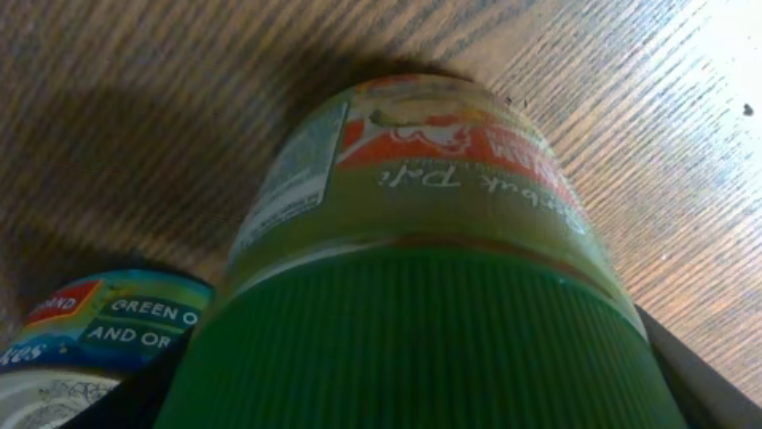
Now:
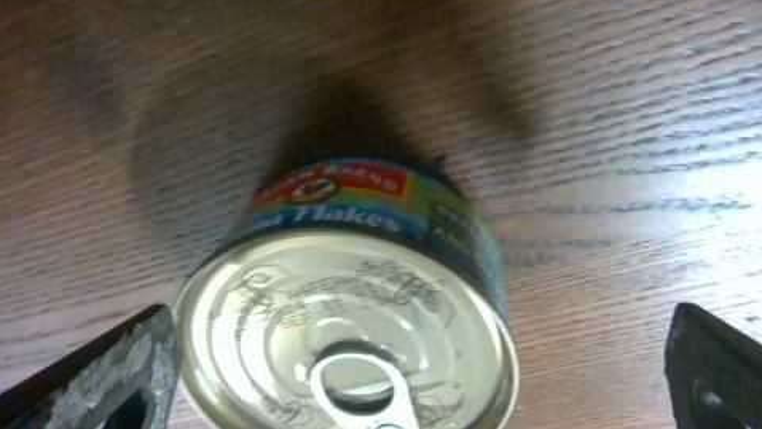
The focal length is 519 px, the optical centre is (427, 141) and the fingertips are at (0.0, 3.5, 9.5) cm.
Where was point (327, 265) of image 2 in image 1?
[16, 406]
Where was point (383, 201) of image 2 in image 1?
[49, 326]
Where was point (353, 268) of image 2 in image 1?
[37, 399]
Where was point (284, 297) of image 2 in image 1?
out of view
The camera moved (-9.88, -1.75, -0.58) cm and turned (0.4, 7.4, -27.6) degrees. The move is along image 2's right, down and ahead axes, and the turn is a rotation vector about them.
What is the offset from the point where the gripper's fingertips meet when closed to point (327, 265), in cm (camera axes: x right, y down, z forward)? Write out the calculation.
In image 1: (16, 406)
Lens distortion: small
Without the rotation = (16, 406) rotated by (-0.4, -7.4, 27.6) degrees = (-199, 178)
Shift in x = -199 - 327 = -526 px
Pixels from centre = -199 - 427 = -626 px
Depth = (focal length * move right - pixels from centre * move ahead) / shift = (519 * (-9.88) - (-626) * (-0.58)) / (-526) = (-5127.72 - 363.08) / (-526) = -5490.8 / (-526) = 10.4 cm
Right of the camera = (x - centre x) * depth / focal length = (327 - 427) * 10.4 / 519 = -2.0 cm
Down from the camera = (y - centre y) * depth / focal length = (265 - 141) * 10.4 / 519 = 2.5 cm
Offset = (right, down, depth) - fingertips = (-2.0, 2.5, 10.4) - (0.0, 3.5, 9.5) = (-2.0, -1.0, 0.9) cm
Is that point where the fingertips would close? maybe
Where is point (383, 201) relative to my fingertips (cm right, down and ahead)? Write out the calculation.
In image 1: (49, 326)
Lens distortion: small
Without the rotation = (49, 326) rotated by (-0.4, -7.4, 27.6) degrees = (-115, 115)
Shift in x = -115 - 383 = -498 px
Pixels from centre = -115 - 427 = -542 px
Depth = (focal length * move right - pixels from centre * move ahead) / shift = (519 * (-9.88) - (-542) * (-0.58)) / (-498) = (-5127.72 - 314.36) / (-498) = -5442.08 / (-498) = 10.9 cm
Right of the camera = (x - centre x) * depth / focal length = (383 - 427) * 10.9 / 519 = -0.9 cm
Down from the camera = (y - centre y) * depth / focal length = (201 - 141) * 10.9 / 519 = 1.3 cm
Offset = (right, down, depth) - fingertips = (-0.9, 1.3, 10.9) - (0.0, 3.5, 9.5) = (-0.9, -2.2, 1.4) cm
Is that point where the fingertips would close? no
